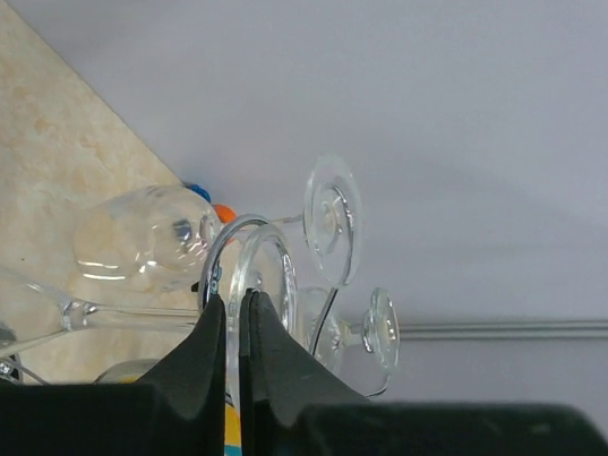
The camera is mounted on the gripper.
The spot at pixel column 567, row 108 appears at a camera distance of 0.56m.
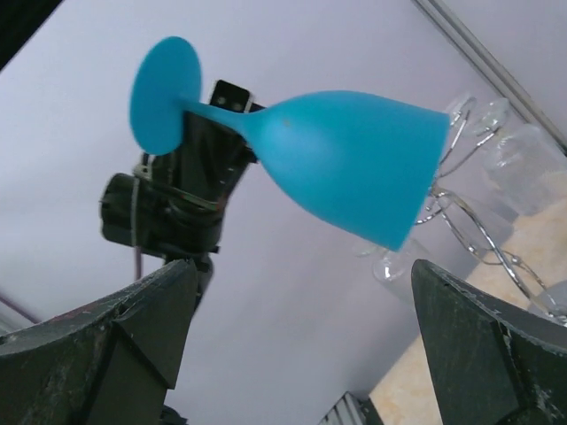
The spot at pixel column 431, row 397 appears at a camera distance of 0.64m.
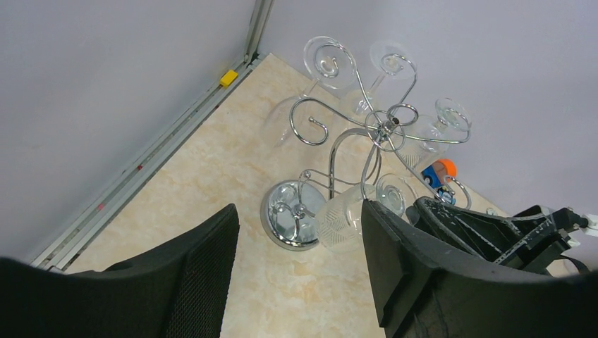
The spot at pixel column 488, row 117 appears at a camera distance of 0.70m.
